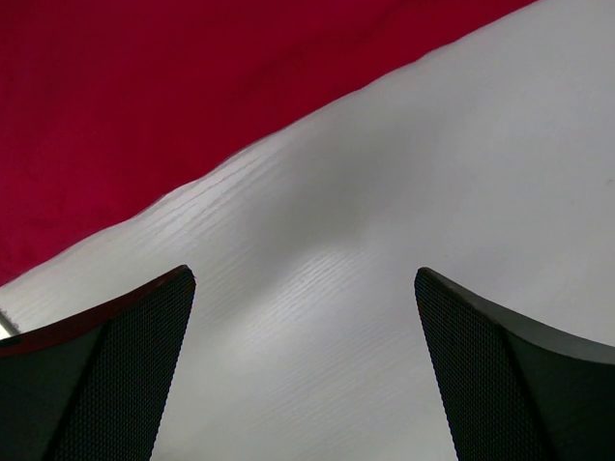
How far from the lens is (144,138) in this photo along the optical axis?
23.0 centimetres

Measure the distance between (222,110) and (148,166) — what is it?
2.28 inches

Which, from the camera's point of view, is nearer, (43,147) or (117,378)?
(117,378)

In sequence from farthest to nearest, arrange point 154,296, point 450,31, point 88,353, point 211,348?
point 211,348 > point 450,31 > point 154,296 > point 88,353

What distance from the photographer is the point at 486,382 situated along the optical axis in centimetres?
9.2

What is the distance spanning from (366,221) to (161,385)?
16.5cm

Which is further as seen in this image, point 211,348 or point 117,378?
point 211,348

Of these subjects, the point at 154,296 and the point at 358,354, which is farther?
the point at 358,354

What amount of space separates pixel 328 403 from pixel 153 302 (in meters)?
0.200

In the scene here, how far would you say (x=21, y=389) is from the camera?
63 mm

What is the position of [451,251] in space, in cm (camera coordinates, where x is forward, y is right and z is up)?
(25.6, 9.7, -1.4)

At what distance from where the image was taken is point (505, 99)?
0.783 ft

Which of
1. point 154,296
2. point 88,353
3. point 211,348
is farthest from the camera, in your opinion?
point 211,348

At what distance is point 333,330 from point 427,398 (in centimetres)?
9.0

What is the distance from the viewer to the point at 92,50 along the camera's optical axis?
0.220 metres

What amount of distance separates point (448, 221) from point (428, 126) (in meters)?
0.064

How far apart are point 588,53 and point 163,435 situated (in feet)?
1.264

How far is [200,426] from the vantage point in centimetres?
27.3

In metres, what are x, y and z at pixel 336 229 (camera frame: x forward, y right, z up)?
(0.249, 0.019, 0.001)

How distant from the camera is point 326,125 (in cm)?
23.7

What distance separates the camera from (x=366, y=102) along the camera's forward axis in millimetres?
235

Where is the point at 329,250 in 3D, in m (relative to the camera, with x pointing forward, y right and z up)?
(0.252, 0.014, -0.013)

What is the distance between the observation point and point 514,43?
23.3 cm
